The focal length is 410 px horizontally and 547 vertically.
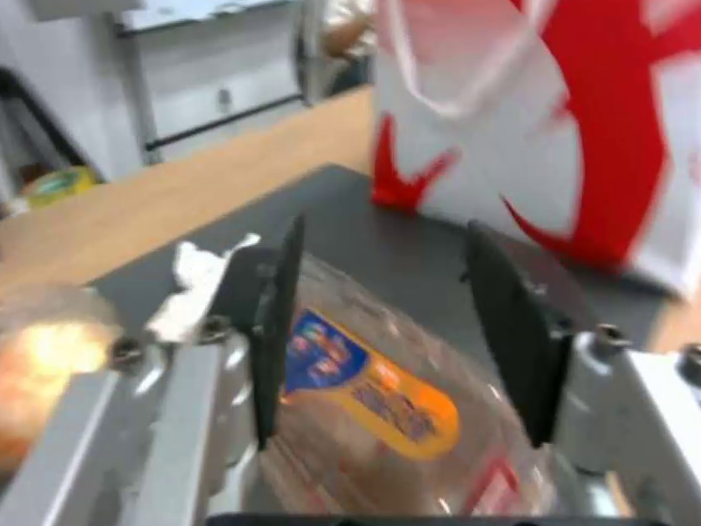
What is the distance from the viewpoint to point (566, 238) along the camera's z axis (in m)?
0.310

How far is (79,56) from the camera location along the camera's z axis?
2.296m

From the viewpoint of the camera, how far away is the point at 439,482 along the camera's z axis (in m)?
0.183

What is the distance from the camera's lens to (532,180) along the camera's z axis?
30.5 centimetres

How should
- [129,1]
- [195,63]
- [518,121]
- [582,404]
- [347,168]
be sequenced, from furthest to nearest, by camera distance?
1. [195,63]
2. [129,1]
3. [347,168]
4. [518,121]
5. [582,404]

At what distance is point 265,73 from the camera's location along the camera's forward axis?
10.376 feet

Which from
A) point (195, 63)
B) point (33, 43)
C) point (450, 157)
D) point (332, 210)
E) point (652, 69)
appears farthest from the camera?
point (195, 63)

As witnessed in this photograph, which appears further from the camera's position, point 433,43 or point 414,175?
point 414,175

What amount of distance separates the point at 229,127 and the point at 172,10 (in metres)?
0.747

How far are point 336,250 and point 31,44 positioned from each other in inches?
101.81

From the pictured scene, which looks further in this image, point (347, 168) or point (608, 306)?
point (347, 168)

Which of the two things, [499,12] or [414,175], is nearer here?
[499,12]

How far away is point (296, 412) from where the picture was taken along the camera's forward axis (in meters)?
0.212

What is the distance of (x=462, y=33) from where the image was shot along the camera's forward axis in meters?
0.276

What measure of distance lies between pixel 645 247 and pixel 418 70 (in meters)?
0.186

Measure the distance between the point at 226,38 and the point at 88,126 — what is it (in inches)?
39.94

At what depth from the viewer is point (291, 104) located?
3.358 metres

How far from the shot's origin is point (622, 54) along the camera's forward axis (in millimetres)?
233

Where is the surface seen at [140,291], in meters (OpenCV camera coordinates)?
(-0.189, 0.019, 0.366)

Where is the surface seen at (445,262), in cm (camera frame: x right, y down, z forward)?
(8.3, 0.0, 35.7)

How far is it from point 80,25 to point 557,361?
2849 mm

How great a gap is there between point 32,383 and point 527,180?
0.334 m

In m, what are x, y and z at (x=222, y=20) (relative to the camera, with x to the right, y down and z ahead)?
(-0.896, -1.275, 2.815)
